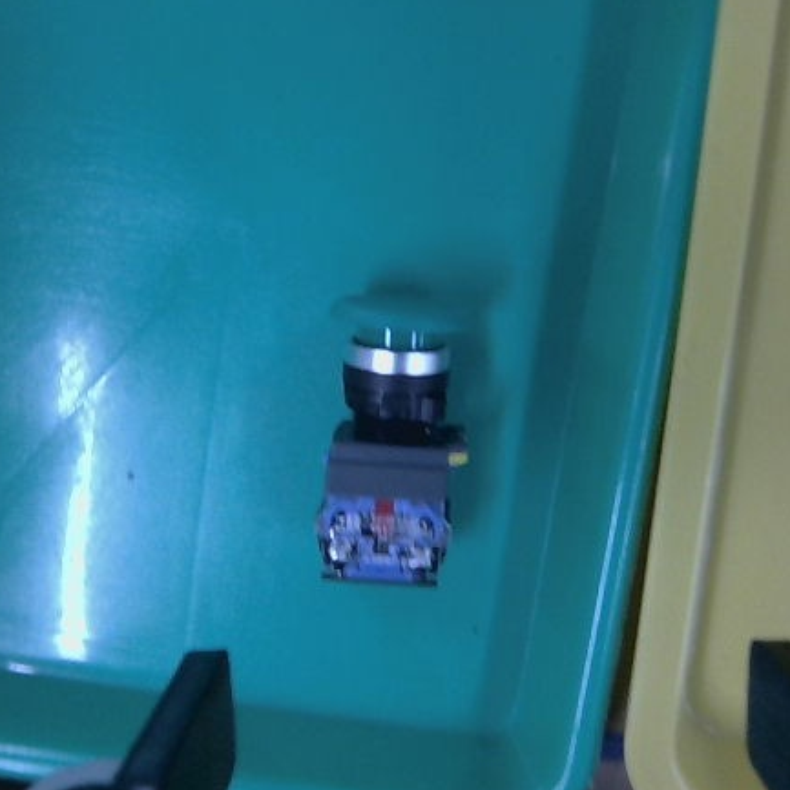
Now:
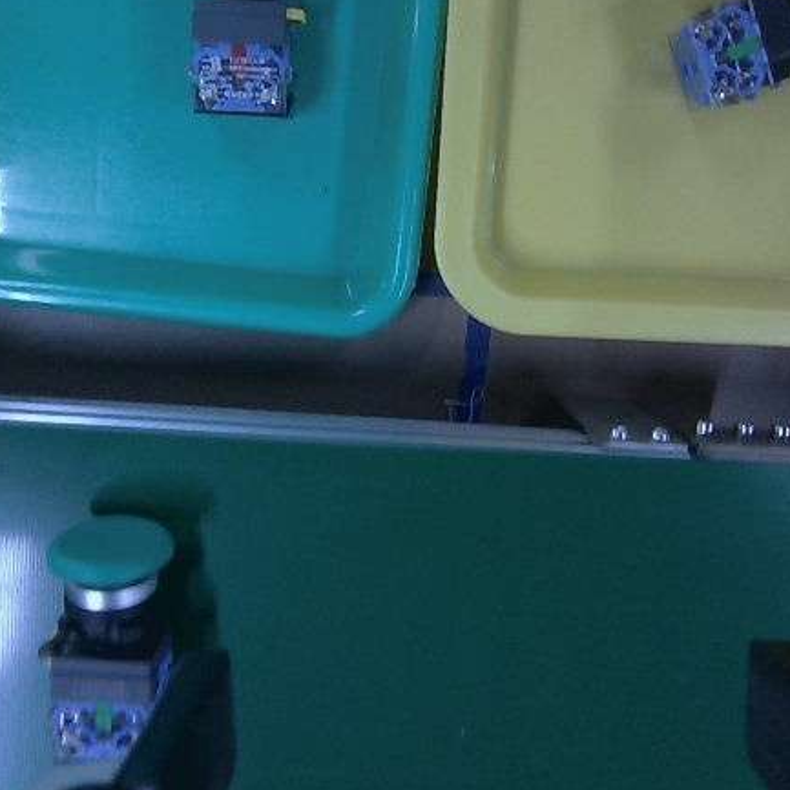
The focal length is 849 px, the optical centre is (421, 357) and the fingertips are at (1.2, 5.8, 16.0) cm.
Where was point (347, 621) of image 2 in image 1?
out of view
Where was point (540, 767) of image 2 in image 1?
out of view
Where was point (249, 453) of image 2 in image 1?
out of view
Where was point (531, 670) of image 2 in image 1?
out of view
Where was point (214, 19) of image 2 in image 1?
[354, 469]
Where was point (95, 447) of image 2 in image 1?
out of view
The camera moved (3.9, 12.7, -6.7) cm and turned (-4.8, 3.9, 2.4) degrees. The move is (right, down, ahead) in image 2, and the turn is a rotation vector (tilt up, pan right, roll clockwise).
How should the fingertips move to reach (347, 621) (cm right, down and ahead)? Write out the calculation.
Match in image 1: out of view, so can't triangulate
Depth ≈ 29.8 cm
Right of the camera = (x − centre x) × depth / focal length = (347 − 421) × 29.8 / 849 = -2.6 cm
Down from the camera = (y − centre y) × depth / focal length = (621 − 357) × 29.8 / 849 = 9.3 cm
From the fingertips = (right, down, depth) − fingertips = (-2.6, 9.3, 29.8) − (1.2, 5.8, 16.0) = (-3.8, 3.5, 13.8) cm
Between the fingers? no
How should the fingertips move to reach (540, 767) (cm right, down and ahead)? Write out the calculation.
Match in image 1: out of view, so can't triangulate
Depth ≈ 31.3 cm
Right of the camera = (x − centre x) × depth / focal length = (540 − 421) × 31.3 / 849 = 4.4 cm
Down from the camera = (y − centre y) × depth / focal length = (767 − 357) × 31.3 / 849 = 15.1 cm
From the fingertips = (right, down, depth) − fingertips = (4.4, 15.1, 31.3) − (1.2, 5.8, 16.0) = (3.2, 9.3, 15.3) cm
Between the fingers? no
